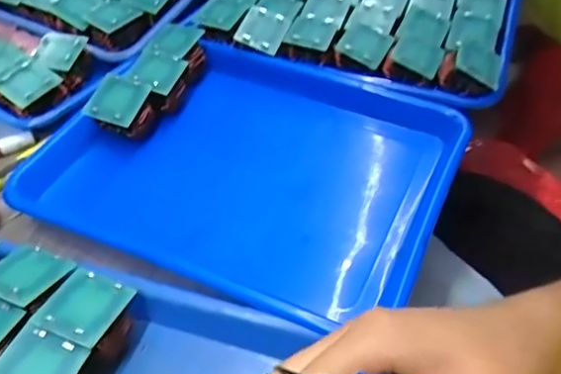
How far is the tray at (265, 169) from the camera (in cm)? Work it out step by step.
Edges: (33, 154), (407, 298)
Physical size ≈ 33.8 cm
Apparent size = sqrt((407 - 33)^2 + (298 - 154)^2) = 401 px
Focal length ≈ 560 px
Depth = focal length * physical size / apparent size = 560 * 33.8 / 401 = 47.2 cm
